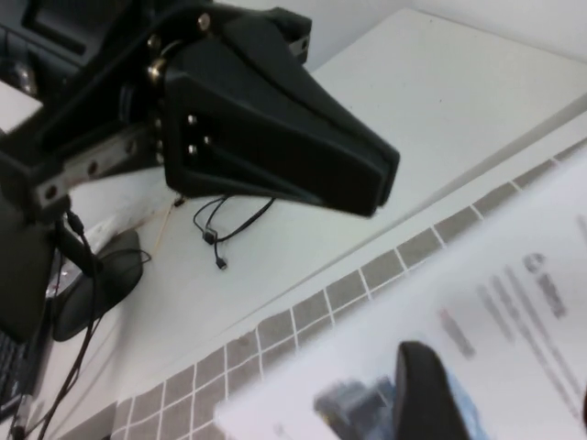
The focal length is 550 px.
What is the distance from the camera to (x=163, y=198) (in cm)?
105.5

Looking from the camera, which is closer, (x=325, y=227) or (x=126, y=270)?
(x=325, y=227)

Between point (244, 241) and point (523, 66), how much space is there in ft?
1.304

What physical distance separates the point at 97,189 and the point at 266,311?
70.2 centimetres

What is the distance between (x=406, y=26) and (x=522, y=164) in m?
0.555

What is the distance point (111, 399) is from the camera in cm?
64.1

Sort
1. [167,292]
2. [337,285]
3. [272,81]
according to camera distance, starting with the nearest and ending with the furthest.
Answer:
1. [272,81]
2. [337,285]
3. [167,292]

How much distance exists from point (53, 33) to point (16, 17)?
0.011 m

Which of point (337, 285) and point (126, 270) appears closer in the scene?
point (337, 285)

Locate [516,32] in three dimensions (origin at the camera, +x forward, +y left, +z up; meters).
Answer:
(0.710, -0.284, 0.253)

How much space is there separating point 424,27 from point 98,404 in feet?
2.457

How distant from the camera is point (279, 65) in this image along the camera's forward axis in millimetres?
174

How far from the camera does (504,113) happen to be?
596 millimetres

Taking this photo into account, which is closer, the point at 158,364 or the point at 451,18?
the point at 158,364

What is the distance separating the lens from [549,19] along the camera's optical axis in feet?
2.016

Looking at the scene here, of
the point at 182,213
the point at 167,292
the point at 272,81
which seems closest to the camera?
the point at 272,81

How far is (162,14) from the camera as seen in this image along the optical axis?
17.5 cm

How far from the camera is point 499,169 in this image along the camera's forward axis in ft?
1.716

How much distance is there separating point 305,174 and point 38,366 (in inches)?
30.03

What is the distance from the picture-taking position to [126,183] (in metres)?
1.151

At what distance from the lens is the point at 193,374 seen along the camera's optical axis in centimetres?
57.2

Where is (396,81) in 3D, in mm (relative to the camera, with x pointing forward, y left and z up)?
(830, -155, 225)

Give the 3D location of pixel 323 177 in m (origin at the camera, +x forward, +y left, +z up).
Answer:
(0.177, -0.010, 0.018)
